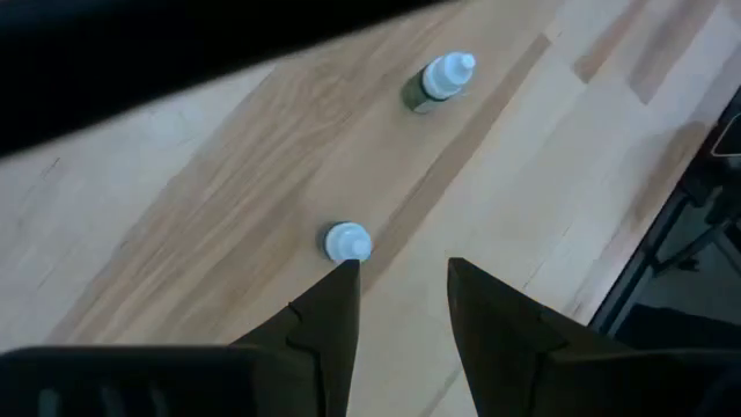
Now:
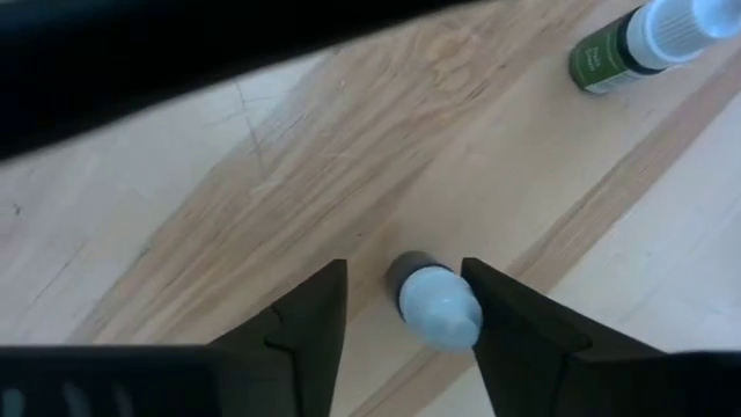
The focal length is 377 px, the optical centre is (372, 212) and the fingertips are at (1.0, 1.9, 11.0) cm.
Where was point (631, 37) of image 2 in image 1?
[425, 81]
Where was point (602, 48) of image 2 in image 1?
[414, 86]
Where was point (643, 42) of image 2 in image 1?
[430, 84]
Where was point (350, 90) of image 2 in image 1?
[263, 120]
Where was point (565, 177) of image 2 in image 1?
[408, 166]
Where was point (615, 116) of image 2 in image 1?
[434, 126]
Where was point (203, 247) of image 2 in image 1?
[167, 236]
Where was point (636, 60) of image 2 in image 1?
[430, 94]
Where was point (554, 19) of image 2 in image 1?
[390, 68]
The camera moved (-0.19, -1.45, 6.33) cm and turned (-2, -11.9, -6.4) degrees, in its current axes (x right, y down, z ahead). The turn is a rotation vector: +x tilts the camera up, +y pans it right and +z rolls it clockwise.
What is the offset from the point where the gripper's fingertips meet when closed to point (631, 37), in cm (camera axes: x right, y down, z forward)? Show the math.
Match in image 1: (425, 81)
Lens distortion: small
With the camera's turn undone = (425, 81) rotated by (2, 11.9, 6.4) degrees = (526, 70)
Parallax in x = 526 - 631 = -105 px
Pixels from centre = 526 - 372 = 154 px
Depth = (focal length × move right - pixels from centre × move ahead) / parallax = (377 × (-0.19) - 154 × 6.33) / (-105) = (-71.63 - 974.82) / (-105) = -1046.45 / (-105) = 10.0 cm
Right of the camera = (x - centre x) × depth / focal length = (631 - 372) × 10.0 / 377 = 6.9 cm
Down from the camera = (y - centre y) × depth / focal length = (37 - 212) × 10.0 / 377 = -4.6 cm
Offset = (right, down, depth) - fingertips = (6.9, -4.6, 10.0) - (1.0, 1.9, 11.0) = (5.9, -6.5, -1.0) cm
Between the fingers? no
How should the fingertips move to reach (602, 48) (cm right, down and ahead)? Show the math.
Match in image 1: (414, 86)
Lens distortion: small
With the camera's turn undone = (414, 86) rotated by (2, 11.9, 6.4) degrees = (513, 75)
Parallax in x = 513 - 602 = -89 px
Pixels from centre = 513 - 372 = 141 px
Depth = (focal length × move right - pixels from centre × move ahead) / parallax = (377 × (-0.19) - 141 × 6.33) / (-89) = (-71.63 - 892.53) / (-89) = -964.16 / (-89) = 10.8 cm
Right of the camera ≈ 6.7 cm
Down from the camera ≈ -4.8 cm
Offset = (right, down, depth) - fingertips = (6.7, -4.8, 10.8) - (1.0, 1.9, 11.0) = (5.7, -6.7, -0.2) cm
Between the fingers? no
